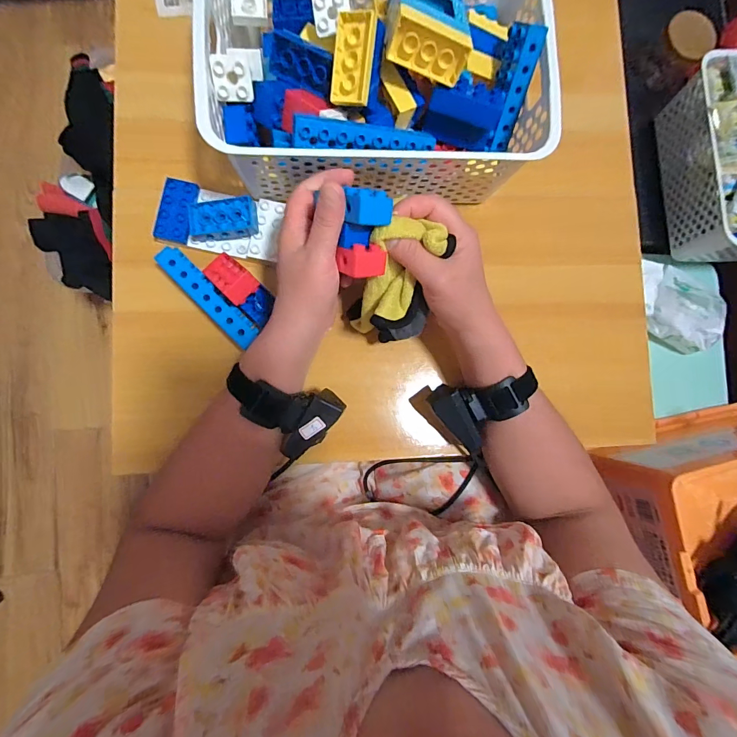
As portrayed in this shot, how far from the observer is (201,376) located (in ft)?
1.41

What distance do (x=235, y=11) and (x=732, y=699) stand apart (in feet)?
2.03

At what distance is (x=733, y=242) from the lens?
0.60 m

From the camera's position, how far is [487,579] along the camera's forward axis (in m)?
0.30

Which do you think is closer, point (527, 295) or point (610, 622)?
point (610, 622)

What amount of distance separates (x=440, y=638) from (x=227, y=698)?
137 millimetres

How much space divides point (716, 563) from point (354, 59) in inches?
26.94

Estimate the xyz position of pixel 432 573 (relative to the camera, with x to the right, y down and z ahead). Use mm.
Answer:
(51, 165, 316)

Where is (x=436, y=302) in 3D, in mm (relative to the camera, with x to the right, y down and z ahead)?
(59, -57, 336)

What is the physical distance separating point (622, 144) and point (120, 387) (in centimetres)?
65.1

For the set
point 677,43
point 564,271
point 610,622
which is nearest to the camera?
point 610,622

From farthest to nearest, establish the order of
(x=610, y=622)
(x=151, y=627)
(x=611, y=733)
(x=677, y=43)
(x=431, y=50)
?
1. (x=677, y=43)
2. (x=431, y=50)
3. (x=610, y=622)
4. (x=151, y=627)
5. (x=611, y=733)

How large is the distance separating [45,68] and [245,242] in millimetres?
1024

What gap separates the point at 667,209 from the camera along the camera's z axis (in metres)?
0.68

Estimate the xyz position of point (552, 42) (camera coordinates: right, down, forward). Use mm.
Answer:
(164, -290, 349)

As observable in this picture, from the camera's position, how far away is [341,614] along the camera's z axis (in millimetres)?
261

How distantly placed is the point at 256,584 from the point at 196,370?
0.784ft

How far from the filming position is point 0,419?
0.81m

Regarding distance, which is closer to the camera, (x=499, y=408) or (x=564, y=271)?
(x=499, y=408)

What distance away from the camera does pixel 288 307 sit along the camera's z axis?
324mm

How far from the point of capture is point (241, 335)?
0.39 m

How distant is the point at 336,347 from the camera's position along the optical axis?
71.3cm

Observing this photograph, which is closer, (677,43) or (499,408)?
(499,408)
